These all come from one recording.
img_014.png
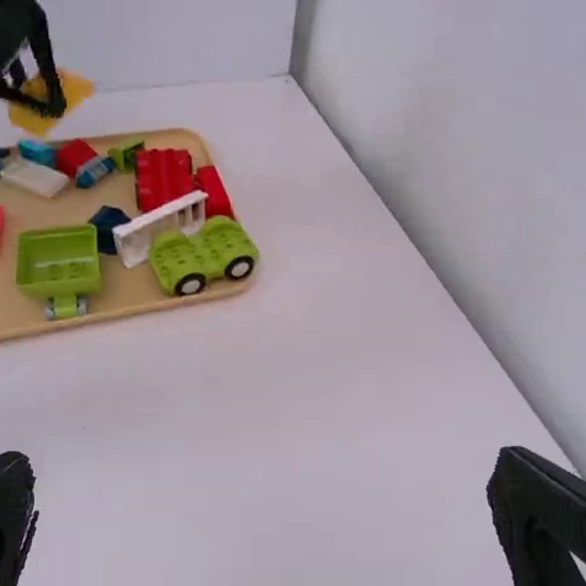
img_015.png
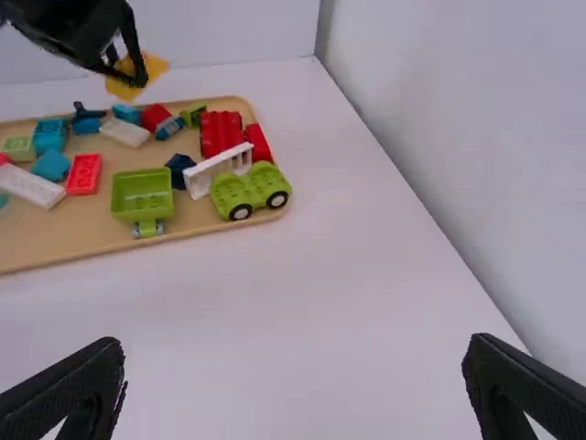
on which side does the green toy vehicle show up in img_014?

left

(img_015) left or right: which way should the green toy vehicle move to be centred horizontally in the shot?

right

